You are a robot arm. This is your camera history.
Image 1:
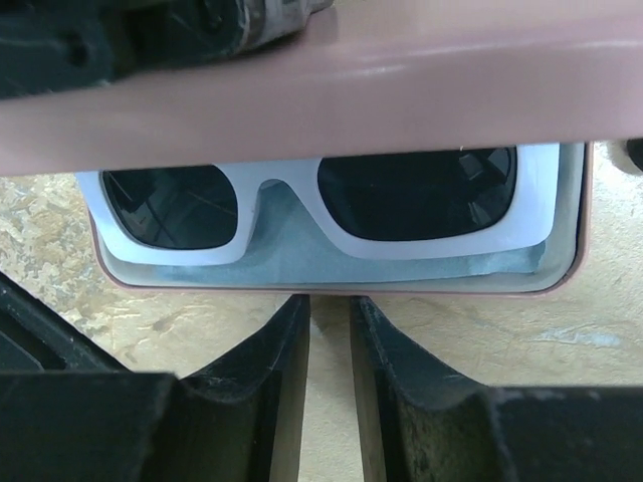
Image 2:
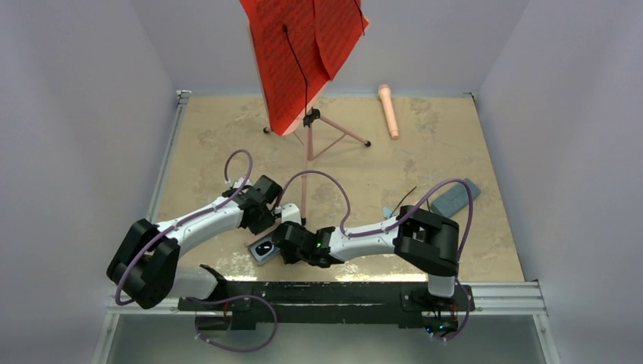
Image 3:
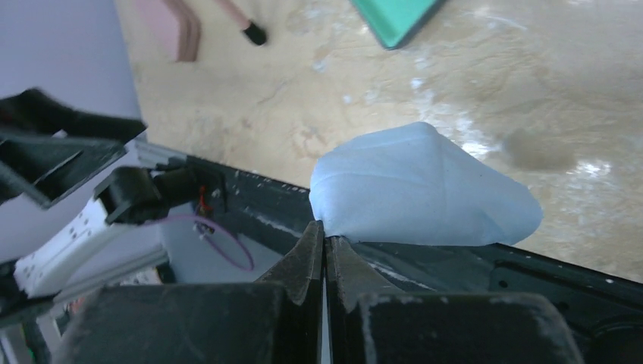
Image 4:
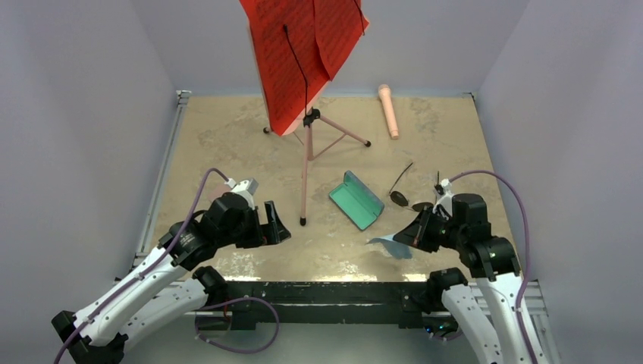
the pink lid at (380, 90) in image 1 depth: 6cm
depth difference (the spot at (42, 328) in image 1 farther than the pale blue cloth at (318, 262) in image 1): 4cm
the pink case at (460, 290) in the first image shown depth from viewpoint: 14cm
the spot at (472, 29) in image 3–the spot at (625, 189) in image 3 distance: 14cm
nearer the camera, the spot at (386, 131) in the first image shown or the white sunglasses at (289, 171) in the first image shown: the spot at (386, 131) in the first image shown
